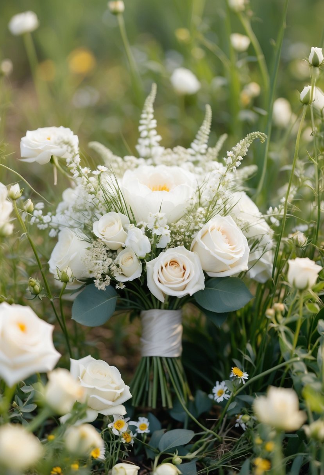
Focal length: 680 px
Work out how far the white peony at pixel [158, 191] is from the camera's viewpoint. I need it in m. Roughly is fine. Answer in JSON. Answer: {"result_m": 0.87}
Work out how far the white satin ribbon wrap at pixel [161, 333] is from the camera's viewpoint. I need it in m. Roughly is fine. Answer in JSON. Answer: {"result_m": 0.93}
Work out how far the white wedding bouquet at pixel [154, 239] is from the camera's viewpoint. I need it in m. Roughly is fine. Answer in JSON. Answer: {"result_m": 0.87}
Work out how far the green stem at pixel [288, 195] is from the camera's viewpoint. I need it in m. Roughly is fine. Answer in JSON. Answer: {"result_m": 0.87}
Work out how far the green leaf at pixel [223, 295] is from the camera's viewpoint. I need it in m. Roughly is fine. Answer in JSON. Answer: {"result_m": 0.88}
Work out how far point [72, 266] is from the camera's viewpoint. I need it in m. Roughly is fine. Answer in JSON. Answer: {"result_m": 0.89}
